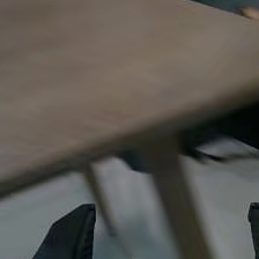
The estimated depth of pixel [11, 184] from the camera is 36 centimeters.
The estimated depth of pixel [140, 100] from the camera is 44 centimeters.
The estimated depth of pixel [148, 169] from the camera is 51 centimeters.
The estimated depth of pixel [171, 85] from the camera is 45 centimeters.
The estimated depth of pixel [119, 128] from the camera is 40 centimeters.
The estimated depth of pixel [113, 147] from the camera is 39 centimeters.
